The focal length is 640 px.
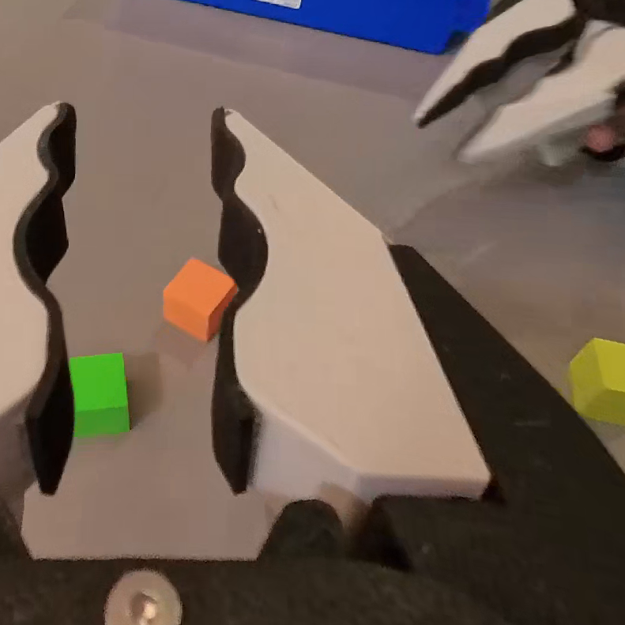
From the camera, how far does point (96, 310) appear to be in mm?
317

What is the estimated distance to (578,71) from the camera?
310 mm

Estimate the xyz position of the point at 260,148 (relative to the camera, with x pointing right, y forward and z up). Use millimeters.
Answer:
(-9, 114, 30)

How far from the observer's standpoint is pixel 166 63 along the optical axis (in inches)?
17.24

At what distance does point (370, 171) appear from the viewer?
409 mm

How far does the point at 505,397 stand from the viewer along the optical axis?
0.272 ft

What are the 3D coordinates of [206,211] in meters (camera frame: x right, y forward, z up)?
(-0.061, 0.366, 0.059)

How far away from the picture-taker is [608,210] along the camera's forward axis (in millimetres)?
423

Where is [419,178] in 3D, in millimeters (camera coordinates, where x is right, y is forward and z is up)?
(64, 412, 85)

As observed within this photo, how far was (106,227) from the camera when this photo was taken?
34.6 centimetres

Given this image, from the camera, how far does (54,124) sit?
11.1 centimetres

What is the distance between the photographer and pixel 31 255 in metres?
0.087
